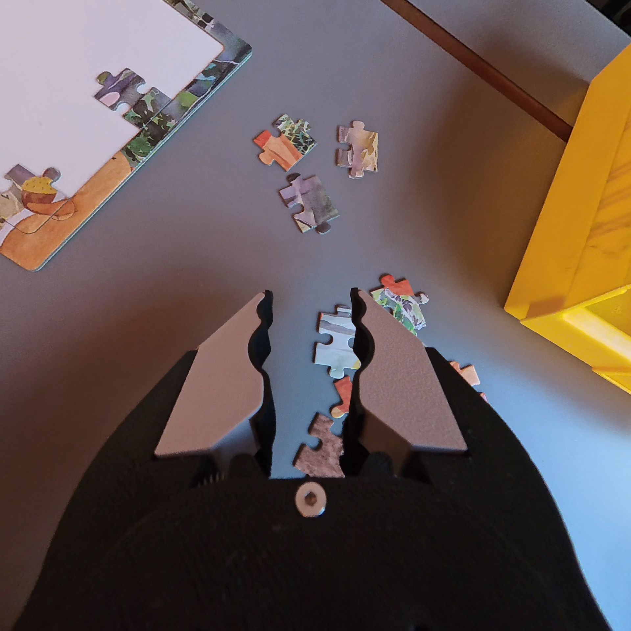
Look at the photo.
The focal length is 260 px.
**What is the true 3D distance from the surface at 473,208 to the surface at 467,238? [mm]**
27

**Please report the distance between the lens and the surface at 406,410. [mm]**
71

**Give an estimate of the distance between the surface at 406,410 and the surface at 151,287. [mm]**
160

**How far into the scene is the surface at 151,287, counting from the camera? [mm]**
162

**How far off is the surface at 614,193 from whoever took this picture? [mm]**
158

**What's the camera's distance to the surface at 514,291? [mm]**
199

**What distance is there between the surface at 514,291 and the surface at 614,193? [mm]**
74

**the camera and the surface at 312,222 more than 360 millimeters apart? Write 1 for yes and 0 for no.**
0

